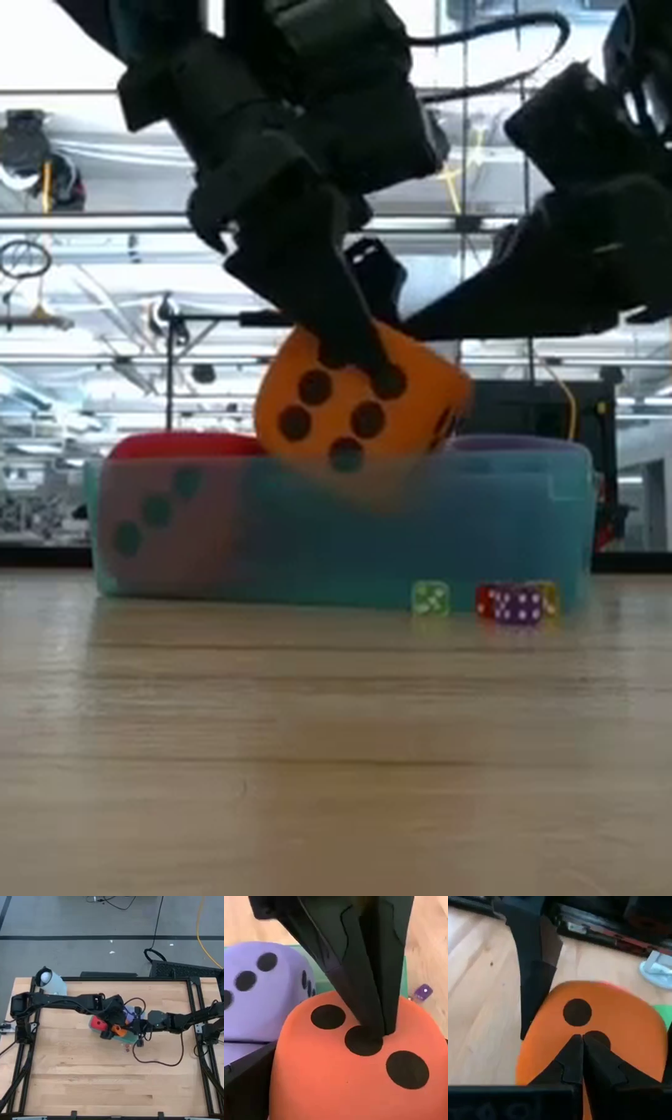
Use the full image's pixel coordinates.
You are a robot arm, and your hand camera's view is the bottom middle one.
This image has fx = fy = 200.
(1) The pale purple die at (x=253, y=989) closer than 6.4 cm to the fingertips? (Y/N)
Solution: N
